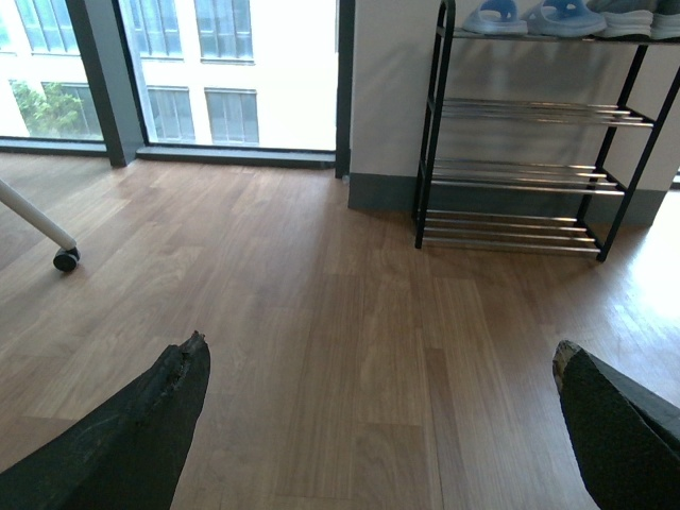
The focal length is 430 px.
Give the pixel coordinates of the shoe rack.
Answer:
(522, 175)

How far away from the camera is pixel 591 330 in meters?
0.850

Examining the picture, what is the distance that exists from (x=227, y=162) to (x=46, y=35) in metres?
0.849

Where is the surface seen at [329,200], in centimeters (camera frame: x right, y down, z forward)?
(-2.9, -19.1, 135.3)

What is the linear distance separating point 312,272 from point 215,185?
2.081 feet

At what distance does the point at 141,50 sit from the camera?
5.165 ft

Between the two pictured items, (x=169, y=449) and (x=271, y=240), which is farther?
(x=271, y=240)

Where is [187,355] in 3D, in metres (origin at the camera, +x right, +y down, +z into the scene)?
(-0.032, 0.020, 0.088)

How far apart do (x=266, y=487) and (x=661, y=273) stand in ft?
3.377

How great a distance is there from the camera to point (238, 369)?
2.494 ft

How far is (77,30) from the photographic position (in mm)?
1406

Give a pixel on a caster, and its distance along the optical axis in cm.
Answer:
[65,259], 101.3 cm

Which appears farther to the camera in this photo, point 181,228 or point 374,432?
point 181,228

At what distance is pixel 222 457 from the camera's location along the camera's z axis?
62.0cm

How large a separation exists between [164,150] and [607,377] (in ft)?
6.036

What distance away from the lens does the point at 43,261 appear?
103.9 cm

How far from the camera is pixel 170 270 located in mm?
1013

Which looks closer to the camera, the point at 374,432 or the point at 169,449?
the point at 169,449

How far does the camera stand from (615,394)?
0.078 meters
